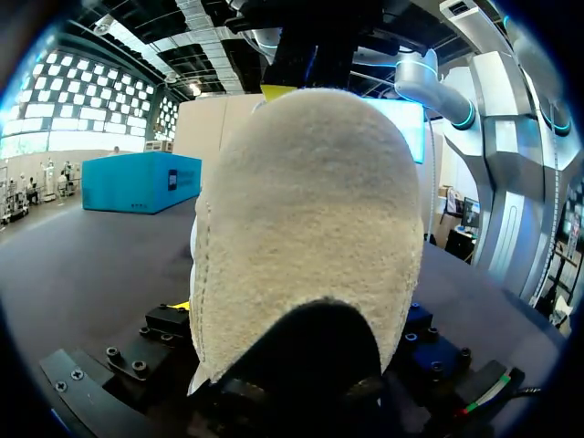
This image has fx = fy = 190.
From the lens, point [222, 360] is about 4.2 centimetres away.
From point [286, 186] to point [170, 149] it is 434.3 centimetres.
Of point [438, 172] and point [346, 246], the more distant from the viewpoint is point [438, 172].
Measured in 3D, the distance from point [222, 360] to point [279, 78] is 12.9 centimetres.
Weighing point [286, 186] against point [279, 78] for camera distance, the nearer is point [286, 186].
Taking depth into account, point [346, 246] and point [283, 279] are 1.7 centimetres apart.
